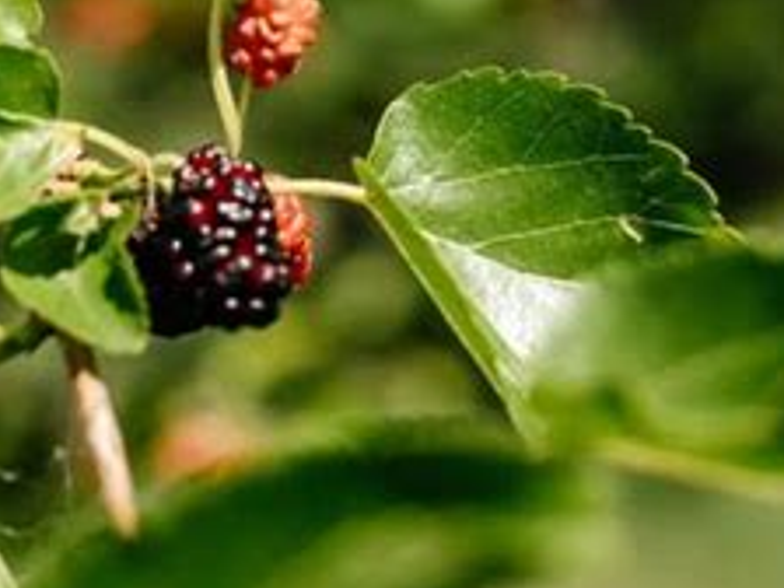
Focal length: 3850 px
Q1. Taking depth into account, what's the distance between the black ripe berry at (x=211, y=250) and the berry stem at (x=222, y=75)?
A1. 3.4 cm

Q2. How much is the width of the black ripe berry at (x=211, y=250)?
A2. 1.7 cm

